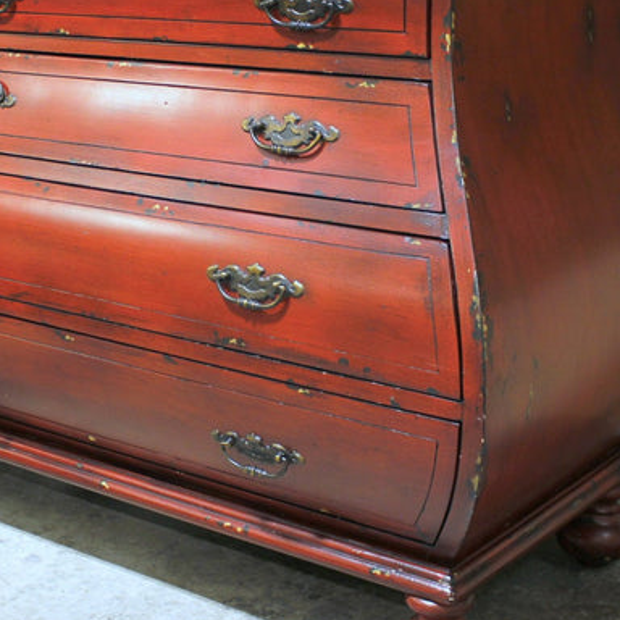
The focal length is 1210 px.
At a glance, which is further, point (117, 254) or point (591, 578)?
point (591, 578)

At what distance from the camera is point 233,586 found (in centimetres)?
190

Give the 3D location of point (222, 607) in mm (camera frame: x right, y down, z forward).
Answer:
(-133, 446, 1835)

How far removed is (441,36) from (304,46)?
7.6 inches

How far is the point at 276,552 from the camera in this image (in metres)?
2.02

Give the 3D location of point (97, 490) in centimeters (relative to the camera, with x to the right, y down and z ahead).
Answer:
(-33, 28, 186)

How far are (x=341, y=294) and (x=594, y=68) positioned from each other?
585 millimetres

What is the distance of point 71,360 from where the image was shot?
1.75m

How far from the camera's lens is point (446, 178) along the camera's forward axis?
4.74ft

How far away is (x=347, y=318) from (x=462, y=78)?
0.32 metres

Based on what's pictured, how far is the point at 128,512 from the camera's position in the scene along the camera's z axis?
83.6 inches

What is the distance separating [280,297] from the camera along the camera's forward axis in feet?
5.03

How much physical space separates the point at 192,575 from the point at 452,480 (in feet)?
1.99

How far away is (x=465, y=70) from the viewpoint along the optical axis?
148 cm

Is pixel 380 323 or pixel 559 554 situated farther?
pixel 559 554

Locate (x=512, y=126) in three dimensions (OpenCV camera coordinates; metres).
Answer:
(0.26, -0.23, 1.55)

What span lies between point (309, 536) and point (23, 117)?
0.75 m

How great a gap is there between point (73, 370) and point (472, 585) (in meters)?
0.64

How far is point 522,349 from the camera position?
4.87 ft

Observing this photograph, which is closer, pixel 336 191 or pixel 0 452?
pixel 336 191

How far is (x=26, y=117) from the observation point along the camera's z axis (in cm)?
179
